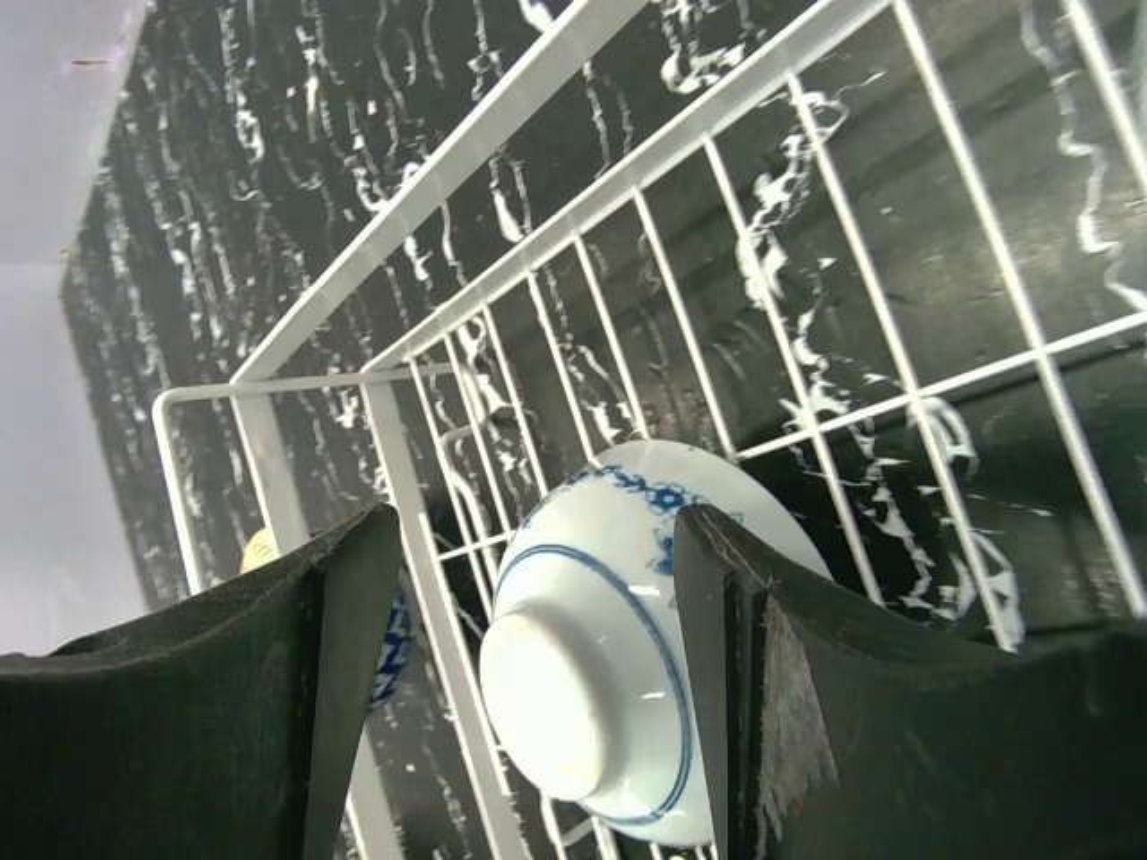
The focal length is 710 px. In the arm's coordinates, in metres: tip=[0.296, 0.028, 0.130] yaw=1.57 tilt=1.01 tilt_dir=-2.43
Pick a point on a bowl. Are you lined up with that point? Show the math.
Bowl: pixel (583, 676)
Where the gripper would land if lowered vertically: (673, 478)
Gap right in the picture ≈ 0.001 m
Gap up in the picture ≈ -0.042 m
Picture right, in the arm's axes = (cos(yaw), sin(yaw)) = (cos(1.57), sin(1.57)) = (0.001, 1.000)
Picture up, in the arm's axes = (-sin(yaw), cos(yaw)) = (-1.000, 0.001)
Move = gap right × picture right + gap up × picture up = 0.001 × (0.001, 1.000) + (-0.042) × (-1.000, 0.001) = (0.042, 0.001) m
Goal = tip + move = (0.296, 0.028) + (0.042, 0.001) = (0.338, 0.029) m
Length of the move = √(0.042² + 0.001²) = 0.042 m
Lined up (within 0.02 m)? 0.042 ≥ 0.02, so no
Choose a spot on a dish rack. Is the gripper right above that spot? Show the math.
Dish rack: pixel (484, 291)
Where the gripper would land if lowered vertically: (673, 478)
Gap right in the picture ≈ -0.096 m
Gap up in the picture ≈ 0.048 m
Picture right, in the arm's axes = (cos(yaw), sin(yaw)) = (cos(1.57), sin(1.57)) = (0.001, 1.000)
Picture up, in the arm's axes = (-sin(yaw), cos(yaw)) = (-1.000, 0.001)
Move = gap right × picture right + gap up × picture up = -0.096 × (0.001, 1.000) + 0.048 × (-1.000, 0.001) = (-0.048, -0.096) m
Goal = tip + move = (0.296, 0.028) + (-0.048, -0.096) = (0.248, -0.068) m
Length of the move = √((-0.048)² + (-0.096)²) = 0.107 m
Lined up (within 0.02 m)? 0.107 ≥ 0.02, so no
